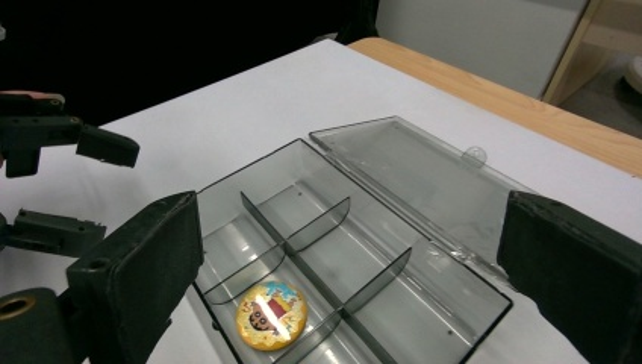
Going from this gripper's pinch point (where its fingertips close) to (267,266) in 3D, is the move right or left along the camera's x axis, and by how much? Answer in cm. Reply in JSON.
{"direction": "left", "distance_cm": 4.4}

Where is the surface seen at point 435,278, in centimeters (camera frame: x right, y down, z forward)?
(7.1, 6.0, 20.4)

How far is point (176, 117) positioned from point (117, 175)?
97 millimetres

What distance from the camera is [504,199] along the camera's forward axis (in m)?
0.259

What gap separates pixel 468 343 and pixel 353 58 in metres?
0.375

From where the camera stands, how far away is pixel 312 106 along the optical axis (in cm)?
37.5

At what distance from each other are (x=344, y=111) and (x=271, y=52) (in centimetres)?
80.8

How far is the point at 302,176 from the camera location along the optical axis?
0.288m

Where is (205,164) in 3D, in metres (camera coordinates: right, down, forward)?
(-0.111, -0.016, 0.316)

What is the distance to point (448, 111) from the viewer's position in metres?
0.356

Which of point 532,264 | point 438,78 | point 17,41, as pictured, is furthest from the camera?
point 17,41

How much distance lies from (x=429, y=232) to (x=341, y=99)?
0.230m

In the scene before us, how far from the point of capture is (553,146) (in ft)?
1.009

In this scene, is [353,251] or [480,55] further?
[480,55]

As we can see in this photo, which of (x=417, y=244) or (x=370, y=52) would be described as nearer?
(x=417, y=244)

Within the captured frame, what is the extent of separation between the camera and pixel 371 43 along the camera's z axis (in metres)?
0.533

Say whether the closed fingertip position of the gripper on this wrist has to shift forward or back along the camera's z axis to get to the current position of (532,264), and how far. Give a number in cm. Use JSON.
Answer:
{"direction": "back", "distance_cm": 3.1}

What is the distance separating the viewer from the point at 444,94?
37.8 cm

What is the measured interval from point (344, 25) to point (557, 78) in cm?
83.0

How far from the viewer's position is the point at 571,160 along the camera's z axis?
11.57 inches

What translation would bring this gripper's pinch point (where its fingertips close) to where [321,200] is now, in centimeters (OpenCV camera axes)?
(-0.8, 0.9, 16.0)

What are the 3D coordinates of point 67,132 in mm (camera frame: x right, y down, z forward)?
(-185, -36, 239)

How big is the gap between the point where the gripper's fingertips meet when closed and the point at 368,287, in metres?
0.102

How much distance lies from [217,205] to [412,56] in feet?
1.271

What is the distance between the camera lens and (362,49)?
0.519 meters

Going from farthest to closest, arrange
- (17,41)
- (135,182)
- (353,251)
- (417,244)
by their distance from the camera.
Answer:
(17,41) → (135,182) → (353,251) → (417,244)

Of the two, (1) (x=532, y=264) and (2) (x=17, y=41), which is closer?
(1) (x=532, y=264)
